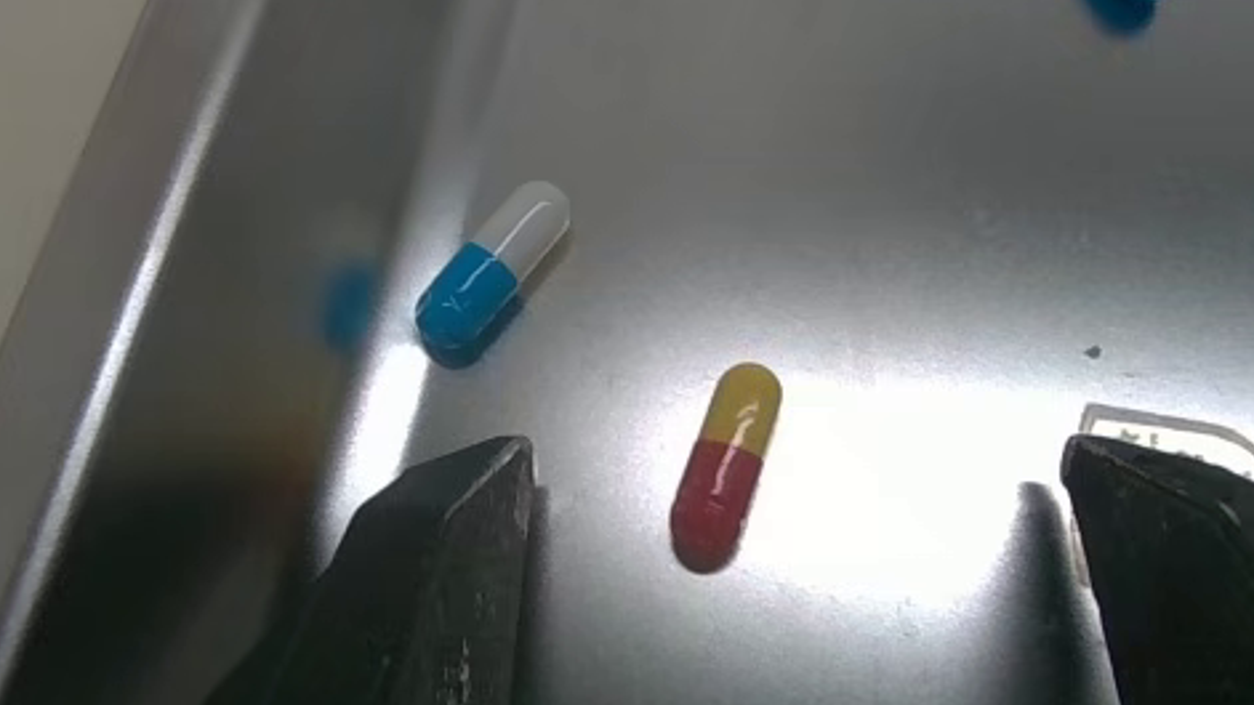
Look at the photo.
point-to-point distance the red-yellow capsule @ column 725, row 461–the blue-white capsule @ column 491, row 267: 34 mm
